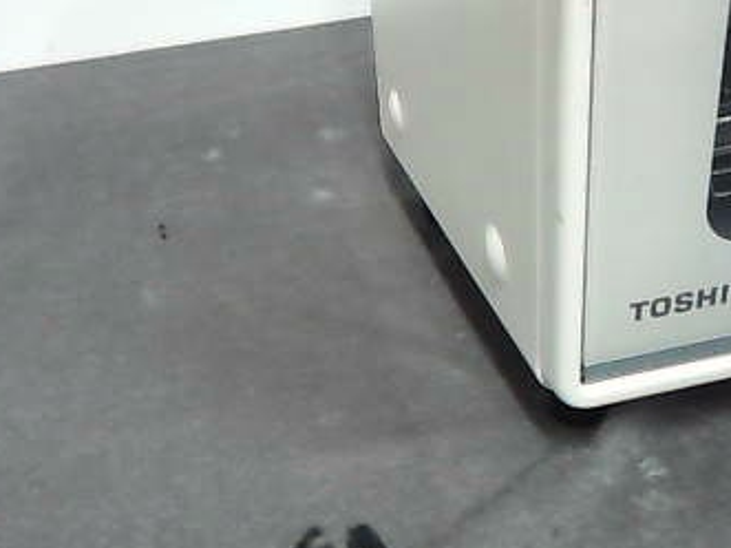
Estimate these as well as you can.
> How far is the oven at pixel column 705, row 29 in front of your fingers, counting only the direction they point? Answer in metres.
About 0.122 m
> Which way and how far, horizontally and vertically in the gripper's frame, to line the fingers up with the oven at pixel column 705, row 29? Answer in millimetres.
83 mm right, 53 mm up
